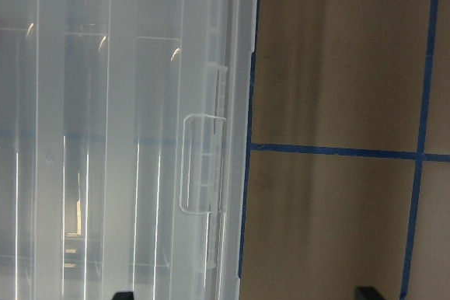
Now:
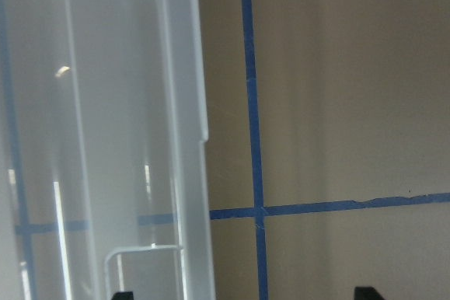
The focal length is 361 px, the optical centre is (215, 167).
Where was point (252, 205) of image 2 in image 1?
[415, 151]
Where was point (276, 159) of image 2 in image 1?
[439, 118]
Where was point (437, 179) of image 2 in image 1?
out of view
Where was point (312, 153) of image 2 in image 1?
out of view
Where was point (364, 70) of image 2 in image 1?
out of view
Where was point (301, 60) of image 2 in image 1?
out of view
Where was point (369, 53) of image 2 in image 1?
out of view
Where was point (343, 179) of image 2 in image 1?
out of view
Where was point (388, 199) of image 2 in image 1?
out of view
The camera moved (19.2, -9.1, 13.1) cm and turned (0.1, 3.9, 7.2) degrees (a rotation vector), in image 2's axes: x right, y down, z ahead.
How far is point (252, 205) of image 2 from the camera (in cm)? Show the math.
Same point in image 1: (415, 151)
Lens distortion: small
With the camera's turn undone = (415, 151) rotated by (-0.1, -3.9, -7.2) degrees = (381, 130)
Parallax in x = 381 - 252 = 129 px
Pixels from centre = 381 - 215 = 166 px
Depth = (focal length × move right - pixels from centre × move ahead) / parallax = (361 × 19.2 - 166 × 13.1) / 129 = (6931.2 - 2174.6) / 129 = 4756.6 / 129 = 36.9 cm
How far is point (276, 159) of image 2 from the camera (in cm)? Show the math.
Same point in image 1: (439, 118)
Lens distortion: small
With the camera's turn undone = (439, 118) rotated by (-0.1, -3.9, -7.2) degrees = (399, 95)
Parallax in x = 399 - 276 = 123 px
Pixels from centre = 399 - 215 = 184 px
Depth = (focal length × move right - pixels from centre × move ahead) / parallax = (361 × 19.2 - 184 × 13.1) / 123 = (6931.2 - 2410.4) / 123 = 4520.8 / 123 = 36.8 cm
